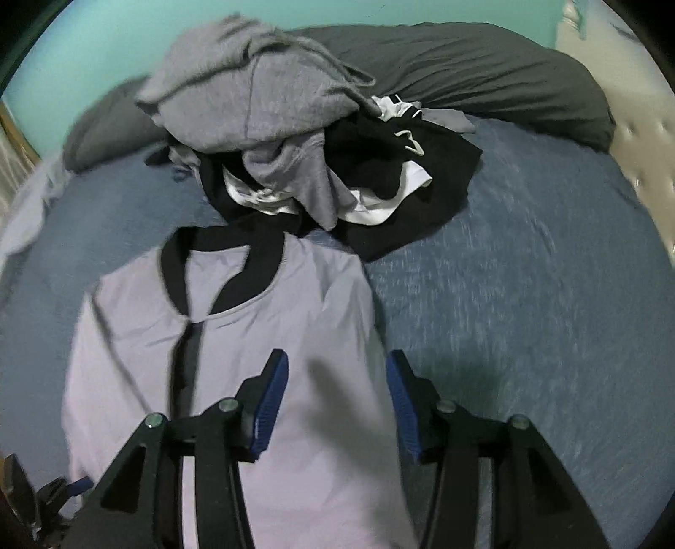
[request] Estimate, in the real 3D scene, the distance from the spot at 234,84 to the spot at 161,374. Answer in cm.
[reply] 30.2 cm
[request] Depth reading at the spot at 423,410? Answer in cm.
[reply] 7.5 cm
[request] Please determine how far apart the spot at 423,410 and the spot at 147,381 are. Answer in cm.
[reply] 27.3 cm
